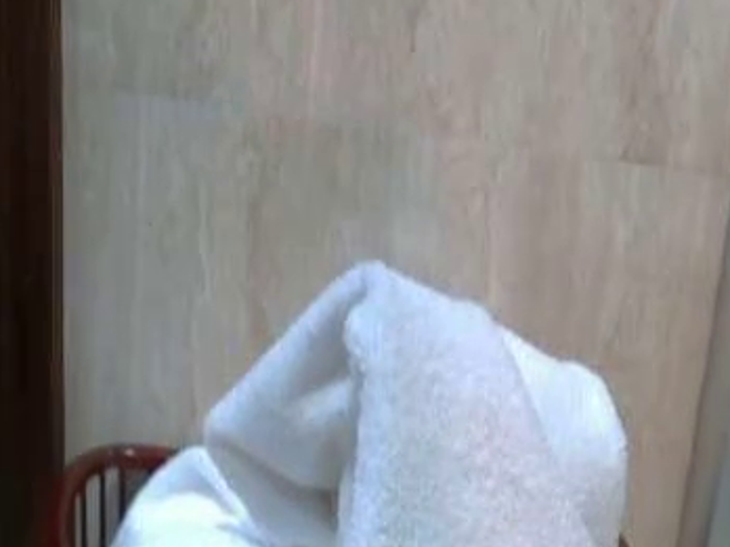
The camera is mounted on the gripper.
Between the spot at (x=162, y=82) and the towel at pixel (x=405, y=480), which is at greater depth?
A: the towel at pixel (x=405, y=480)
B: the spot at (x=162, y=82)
B
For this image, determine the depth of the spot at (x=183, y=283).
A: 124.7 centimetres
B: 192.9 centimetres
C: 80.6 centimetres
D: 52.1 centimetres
D
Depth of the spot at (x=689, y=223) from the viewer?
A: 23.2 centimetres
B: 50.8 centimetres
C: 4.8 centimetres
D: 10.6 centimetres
B
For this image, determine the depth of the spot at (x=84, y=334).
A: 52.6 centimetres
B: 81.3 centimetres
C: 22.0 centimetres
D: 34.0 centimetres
A
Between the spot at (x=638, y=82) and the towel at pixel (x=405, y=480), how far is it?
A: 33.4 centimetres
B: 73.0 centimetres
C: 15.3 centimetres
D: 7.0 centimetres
A
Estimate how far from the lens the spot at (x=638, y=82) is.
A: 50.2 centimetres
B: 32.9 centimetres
A
